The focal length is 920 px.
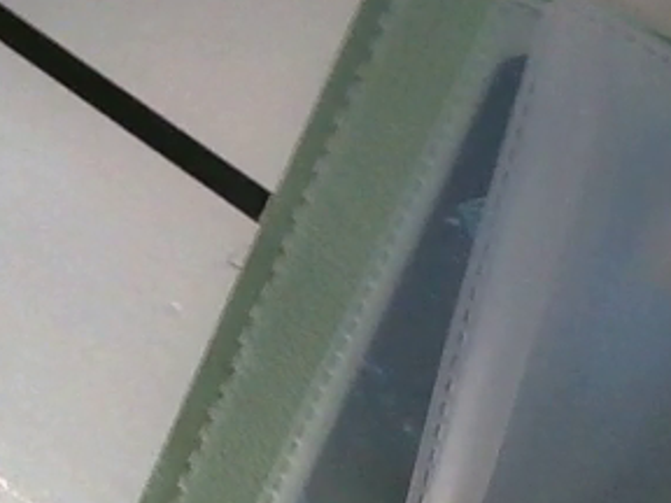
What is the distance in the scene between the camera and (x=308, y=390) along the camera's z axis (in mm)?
106

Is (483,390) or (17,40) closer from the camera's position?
(483,390)

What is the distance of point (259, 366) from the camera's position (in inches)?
4.28

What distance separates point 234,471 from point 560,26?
63 mm

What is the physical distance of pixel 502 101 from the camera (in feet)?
0.34

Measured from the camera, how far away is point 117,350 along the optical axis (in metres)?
0.11

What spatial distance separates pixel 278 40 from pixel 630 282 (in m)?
0.05

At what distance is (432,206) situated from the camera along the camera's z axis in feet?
0.34

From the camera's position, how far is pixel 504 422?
0.315 feet

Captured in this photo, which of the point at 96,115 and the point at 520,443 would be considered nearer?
the point at 520,443

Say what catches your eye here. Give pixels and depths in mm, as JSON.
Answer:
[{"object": "tucked card", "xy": [376, 473], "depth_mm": 101}]

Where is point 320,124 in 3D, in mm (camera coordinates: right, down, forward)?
(-2, -15, 111)

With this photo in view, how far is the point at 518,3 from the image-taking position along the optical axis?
0.11 metres

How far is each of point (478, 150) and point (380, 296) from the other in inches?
0.78

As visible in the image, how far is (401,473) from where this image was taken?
3.96 inches

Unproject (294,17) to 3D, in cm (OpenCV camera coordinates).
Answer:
(-0.5, -2.8, 11.3)

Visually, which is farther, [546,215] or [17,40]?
[17,40]

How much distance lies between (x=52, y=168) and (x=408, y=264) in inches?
1.83
